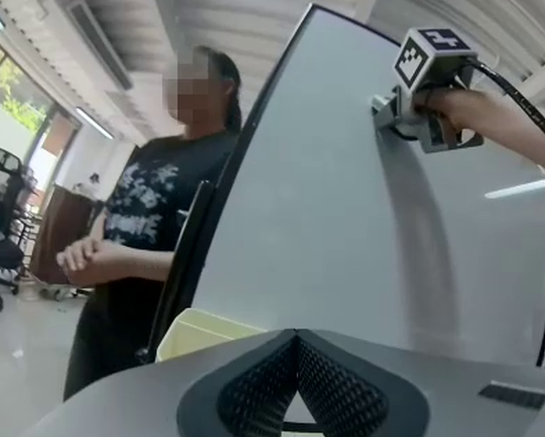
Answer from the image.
Depth order question: does the whiteboard at <314, 218> come after pixel <175, 340> going away from the camera? Write 1 for yes and 0 for no.
1
What distance is pixel <192, 40> from the camera at?
I'd estimate 181.0 cm.
As seen in the photo, which lies farther from the camera: pixel <235, 397> or pixel <402, 253>?
Pixel <402, 253> is further away.
Distance, the whiteboard at <314, 218> to pixel <175, 340>?
The distance is about 23.3 cm.
